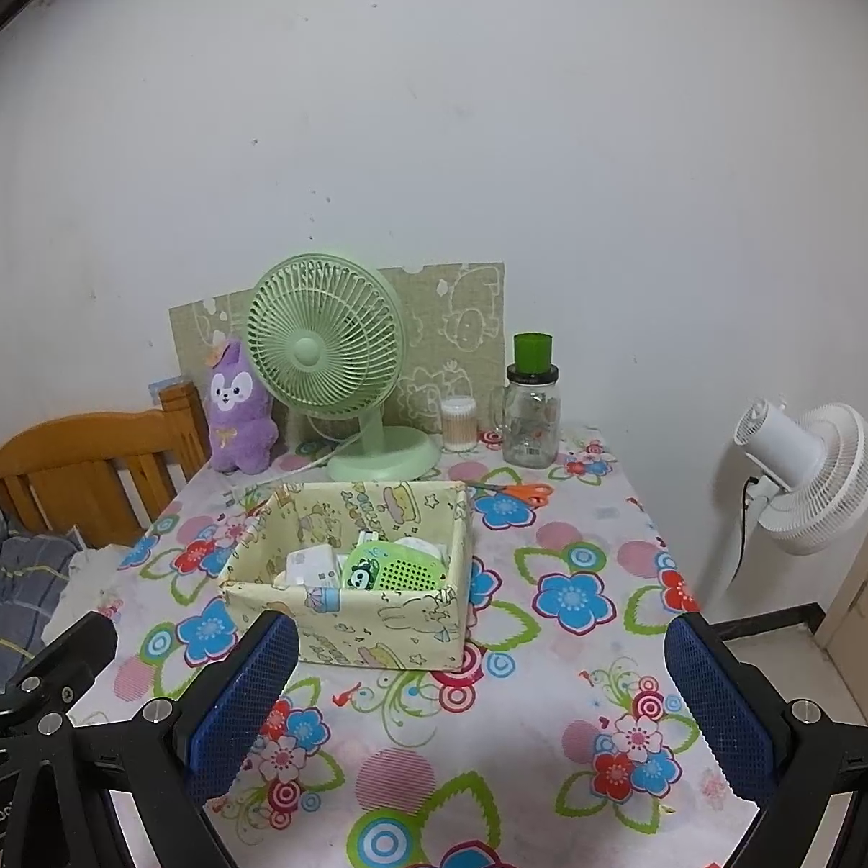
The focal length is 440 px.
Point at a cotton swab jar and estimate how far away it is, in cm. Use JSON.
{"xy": [459, 423], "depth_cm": 67.7}
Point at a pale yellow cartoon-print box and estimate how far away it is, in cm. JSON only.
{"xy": [347, 630], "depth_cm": 32.0}
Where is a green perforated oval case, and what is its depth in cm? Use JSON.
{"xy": [398, 567], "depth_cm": 36.5}
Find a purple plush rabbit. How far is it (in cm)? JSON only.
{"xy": [240, 411], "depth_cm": 62.4}
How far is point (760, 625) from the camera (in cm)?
116.6
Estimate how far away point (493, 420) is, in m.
0.76
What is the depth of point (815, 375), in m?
0.72
